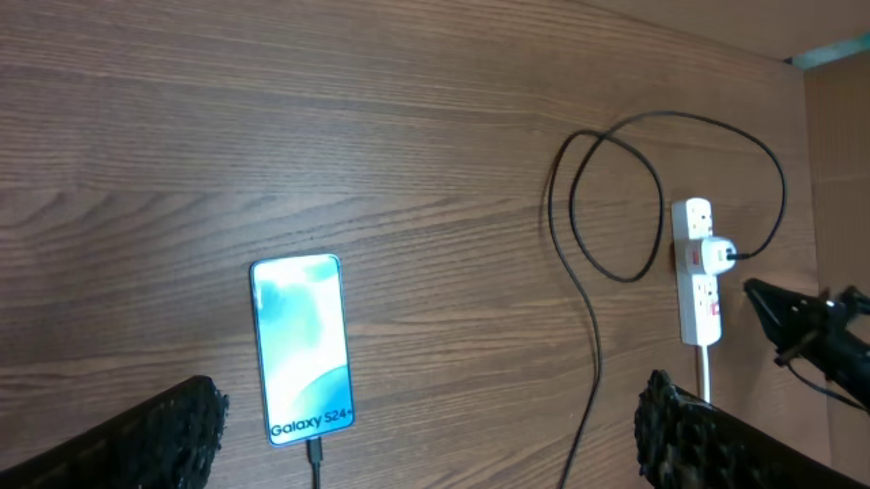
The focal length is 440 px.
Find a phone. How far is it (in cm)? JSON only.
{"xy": [294, 283], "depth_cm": 38.3}
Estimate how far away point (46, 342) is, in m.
0.31
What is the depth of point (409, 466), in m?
0.43
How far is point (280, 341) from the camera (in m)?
0.38
